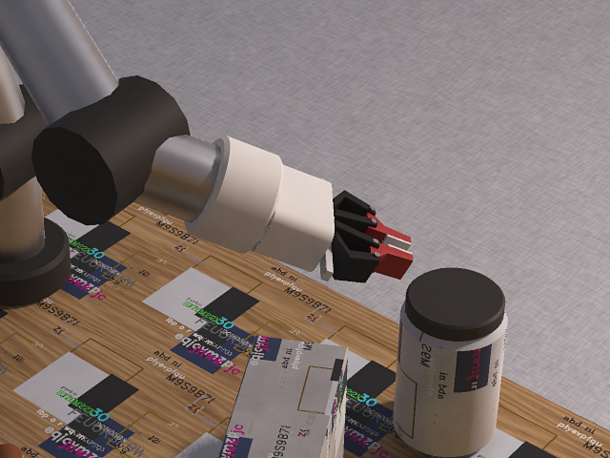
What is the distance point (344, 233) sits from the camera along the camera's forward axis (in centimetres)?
130.0

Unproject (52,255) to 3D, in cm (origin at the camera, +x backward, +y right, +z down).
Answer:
(-158.9, -22.0, 2.3)

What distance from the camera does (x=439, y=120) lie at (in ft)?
10.260

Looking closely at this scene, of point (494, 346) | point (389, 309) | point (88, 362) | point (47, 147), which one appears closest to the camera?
point (47, 147)

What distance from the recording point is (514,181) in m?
2.982

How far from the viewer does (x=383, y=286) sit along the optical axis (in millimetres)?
2747

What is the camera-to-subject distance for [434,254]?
9.240 ft

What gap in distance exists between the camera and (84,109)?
123.9cm

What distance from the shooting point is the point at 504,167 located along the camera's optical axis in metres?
3.015

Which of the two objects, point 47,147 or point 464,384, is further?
point 464,384

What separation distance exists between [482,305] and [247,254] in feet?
1.088

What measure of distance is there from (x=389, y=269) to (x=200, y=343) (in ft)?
0.936

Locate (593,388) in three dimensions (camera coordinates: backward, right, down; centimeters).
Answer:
(-256.8, 40.7, 22.6)

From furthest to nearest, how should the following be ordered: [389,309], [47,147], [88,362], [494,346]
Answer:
[389,309] > [88,362] > [494,346] > [47,147]

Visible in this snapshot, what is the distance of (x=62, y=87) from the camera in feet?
4.105

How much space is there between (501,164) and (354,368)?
60.52 inches

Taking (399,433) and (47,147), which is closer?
(47,147)

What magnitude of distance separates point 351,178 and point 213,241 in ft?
5.598

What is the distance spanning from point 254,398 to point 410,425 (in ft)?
0.851

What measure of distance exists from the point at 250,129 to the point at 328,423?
1.932 metres

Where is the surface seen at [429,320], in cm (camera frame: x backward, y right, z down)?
(-136.9, 9.4, 6.9)

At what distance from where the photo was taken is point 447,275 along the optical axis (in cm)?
141.4

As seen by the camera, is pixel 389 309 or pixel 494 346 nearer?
pixel 494 346
